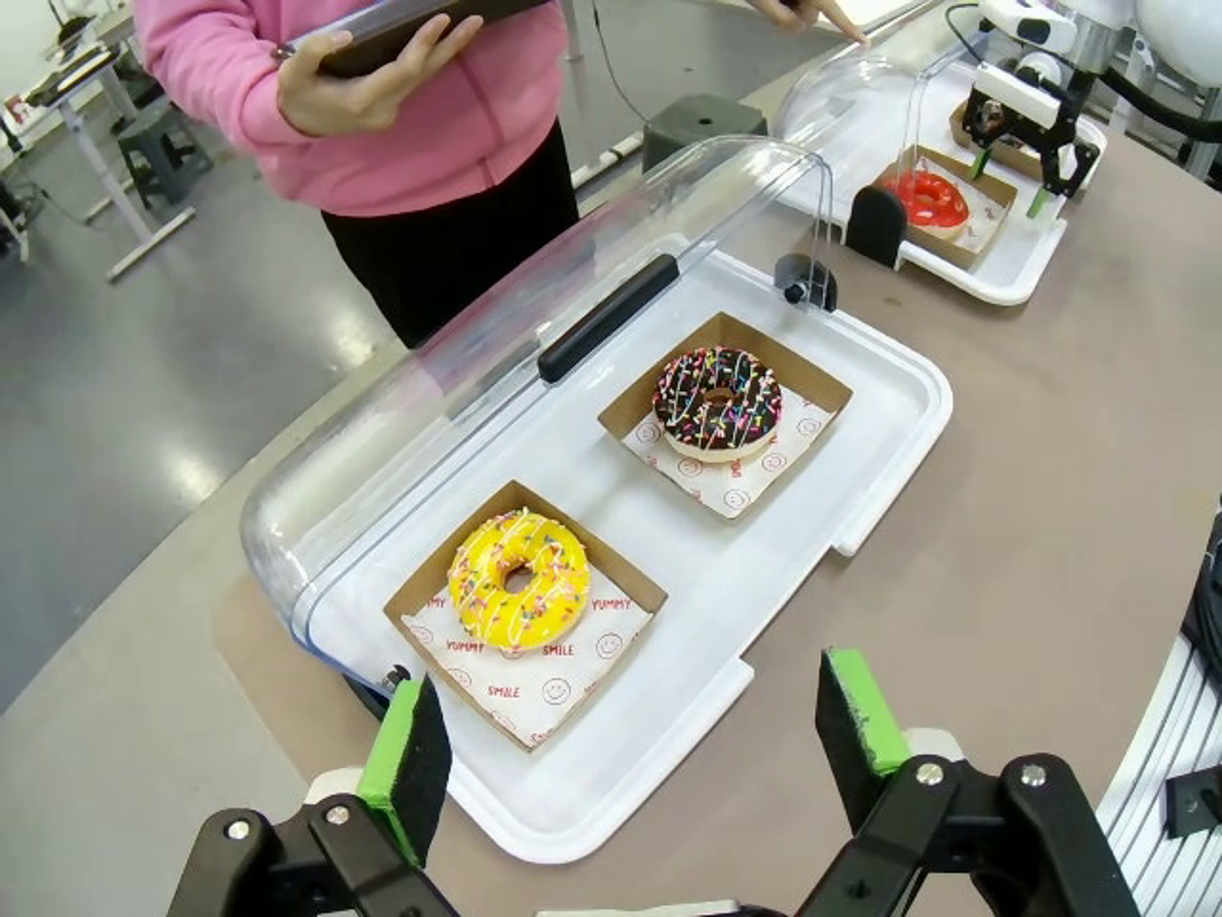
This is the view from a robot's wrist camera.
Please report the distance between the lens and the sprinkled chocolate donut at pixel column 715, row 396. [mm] 487
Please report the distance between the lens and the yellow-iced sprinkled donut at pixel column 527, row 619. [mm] 422
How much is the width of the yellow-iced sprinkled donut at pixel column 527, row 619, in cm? 9.0
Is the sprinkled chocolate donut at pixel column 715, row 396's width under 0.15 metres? yep
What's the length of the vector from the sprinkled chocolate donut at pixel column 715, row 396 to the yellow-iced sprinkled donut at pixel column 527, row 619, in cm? 20.3
